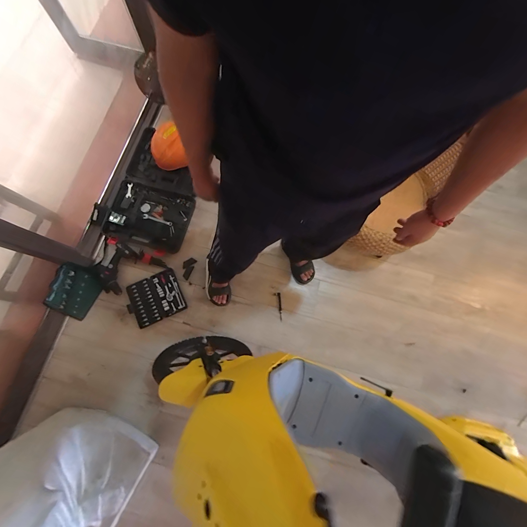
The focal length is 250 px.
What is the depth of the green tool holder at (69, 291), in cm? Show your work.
Opposite edges: (88, 267), (68, 316)
Actual size ≈ 26.4 cm
Size in pixels = √((88 - 68)² + (316 - 267)²) = 53 px
Depth = focal length × actual size / size in pixels = 250 × 26.4 / 53 = 124.5 cm
